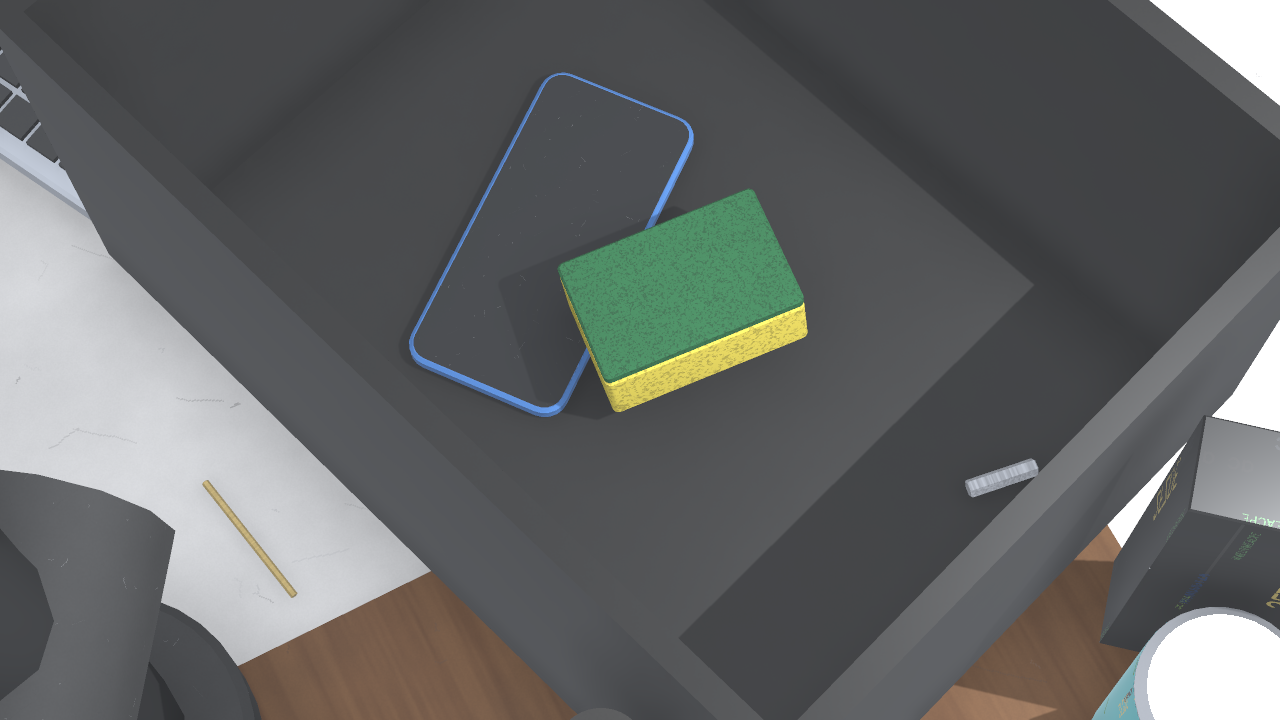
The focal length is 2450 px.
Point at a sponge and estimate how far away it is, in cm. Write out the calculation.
Pixel: (684, 299)
Opposite edges: (584, 340), (785, 258)
Apparent span = sqrt((785 - 584)^2 + (340 - 258)^2) = 217 px
Actual span ≈ 9.1 cm
Depth = focal length * actual span / apparent span = 2450 * 9.1 / 217 = 102.7 cm
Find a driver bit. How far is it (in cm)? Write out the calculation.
Pixel: (1001, 477)
Opposite edges: (967, 489), (1036, 466)
Apparent span = sqrt((1036 - 967)^2 + (489 - 466)^2) = 73 px
Actual span ≈ 3.2 cm
Depth = focal length * actual span / apparent span = 2450 * 3.2 / 73 = 107.4 cm
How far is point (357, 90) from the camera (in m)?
1.120
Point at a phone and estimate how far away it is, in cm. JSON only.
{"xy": [537, 222], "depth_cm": 108.6}
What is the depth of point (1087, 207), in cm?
101.9
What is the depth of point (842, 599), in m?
1.032
